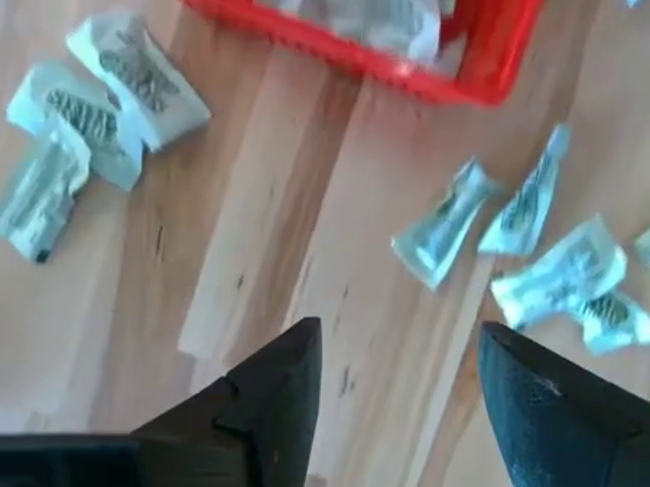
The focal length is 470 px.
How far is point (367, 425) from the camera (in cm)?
22.9
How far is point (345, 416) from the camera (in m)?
0.228
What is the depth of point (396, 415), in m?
0.229
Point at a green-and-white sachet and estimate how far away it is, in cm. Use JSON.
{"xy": [54, 94], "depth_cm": 20.7}
